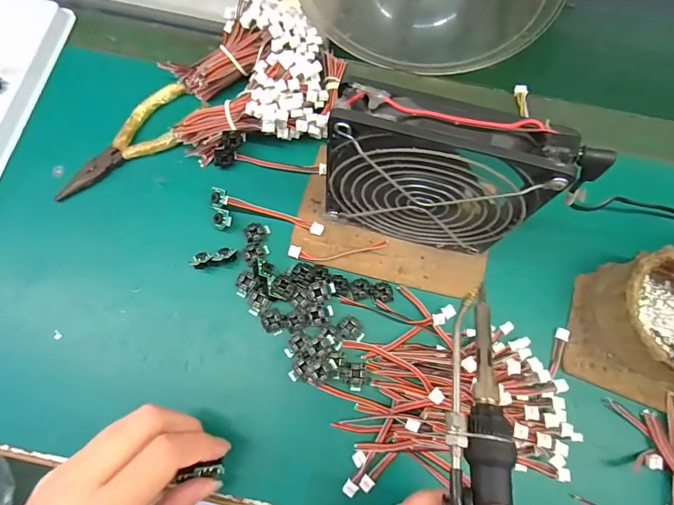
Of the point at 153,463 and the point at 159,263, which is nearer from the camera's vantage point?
the point at 153,463

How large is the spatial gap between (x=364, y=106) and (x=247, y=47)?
16.6 cm

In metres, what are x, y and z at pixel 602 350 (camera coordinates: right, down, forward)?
(0.185, 0.068, 0.270)

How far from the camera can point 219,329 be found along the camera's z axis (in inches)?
10.62

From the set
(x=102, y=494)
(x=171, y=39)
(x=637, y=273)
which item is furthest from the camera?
(x=171, y=39)

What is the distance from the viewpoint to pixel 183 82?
320 mm

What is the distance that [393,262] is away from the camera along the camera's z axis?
0.287 metres

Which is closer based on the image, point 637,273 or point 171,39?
point 637,273

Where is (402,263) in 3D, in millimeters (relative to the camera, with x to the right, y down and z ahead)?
(48, 8, 286)

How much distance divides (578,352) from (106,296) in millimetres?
337

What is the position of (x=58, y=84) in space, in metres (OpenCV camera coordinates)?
(-0.236, -0.142, 0.328)

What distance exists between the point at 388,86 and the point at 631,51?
0.241 m

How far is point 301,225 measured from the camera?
0.961 ft

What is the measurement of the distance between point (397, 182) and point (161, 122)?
21.9 cm

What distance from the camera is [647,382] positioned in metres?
0.264

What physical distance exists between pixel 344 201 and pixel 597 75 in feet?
1.016

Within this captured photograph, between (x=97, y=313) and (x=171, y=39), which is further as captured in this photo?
(x=171, y=39)

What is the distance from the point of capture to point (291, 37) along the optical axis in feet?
0.991

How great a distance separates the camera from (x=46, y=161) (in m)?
0.301

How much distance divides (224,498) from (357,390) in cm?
10.5

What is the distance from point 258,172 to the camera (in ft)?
1.043

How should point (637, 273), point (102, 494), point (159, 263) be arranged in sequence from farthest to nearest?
1. point (159, 263)
2. point (637, 273)
3. point (102, 494)

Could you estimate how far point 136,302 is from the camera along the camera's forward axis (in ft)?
0.912
